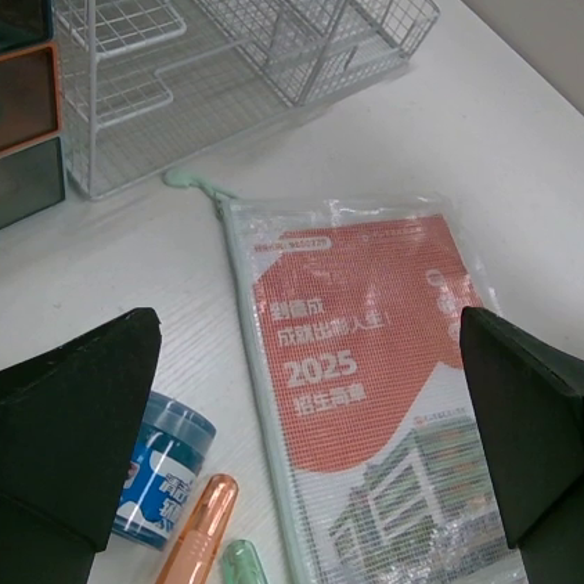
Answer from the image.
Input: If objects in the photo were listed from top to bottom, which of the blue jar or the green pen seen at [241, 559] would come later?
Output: the green pen
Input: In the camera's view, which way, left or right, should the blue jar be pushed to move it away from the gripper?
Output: left
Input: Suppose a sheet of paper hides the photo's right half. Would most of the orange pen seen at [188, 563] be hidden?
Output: no
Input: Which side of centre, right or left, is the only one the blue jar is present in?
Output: left
